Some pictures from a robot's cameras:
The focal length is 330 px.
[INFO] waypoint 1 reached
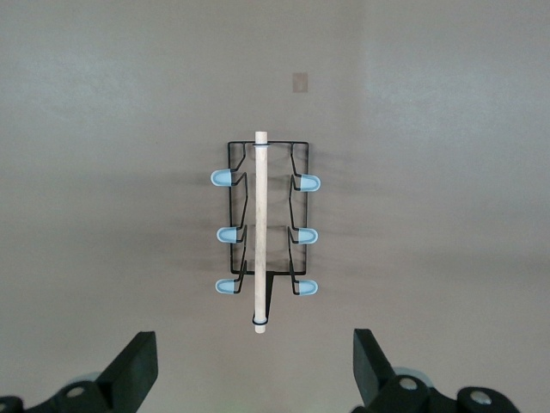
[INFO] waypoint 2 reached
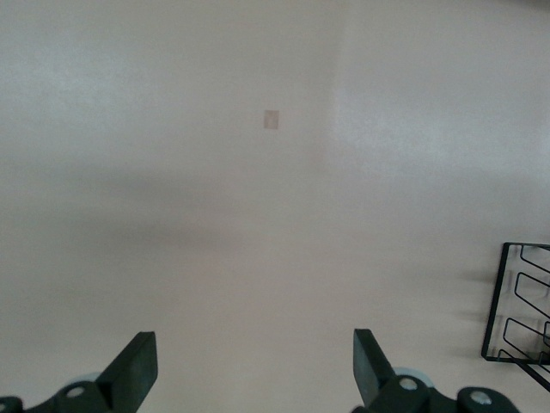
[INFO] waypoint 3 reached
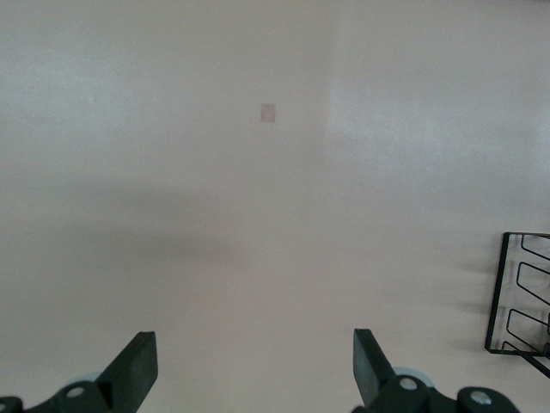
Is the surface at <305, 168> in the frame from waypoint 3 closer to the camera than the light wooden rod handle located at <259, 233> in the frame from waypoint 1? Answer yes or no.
No
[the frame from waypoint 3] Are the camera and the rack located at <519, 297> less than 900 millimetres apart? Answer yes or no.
Yes
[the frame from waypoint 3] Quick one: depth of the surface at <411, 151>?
Around 562 millimetres
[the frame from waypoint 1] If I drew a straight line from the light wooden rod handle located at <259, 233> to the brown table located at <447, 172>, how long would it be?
Around 345 millimetres
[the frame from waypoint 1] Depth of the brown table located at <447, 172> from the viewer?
Around 545 millimetres
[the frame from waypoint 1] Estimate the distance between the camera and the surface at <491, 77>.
Around 511 millimetres
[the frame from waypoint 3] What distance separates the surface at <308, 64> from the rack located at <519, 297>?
Around 558 millimetres
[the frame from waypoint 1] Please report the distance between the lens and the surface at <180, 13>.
Around 506 millimetres
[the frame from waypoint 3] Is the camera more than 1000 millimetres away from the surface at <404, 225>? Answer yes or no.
No
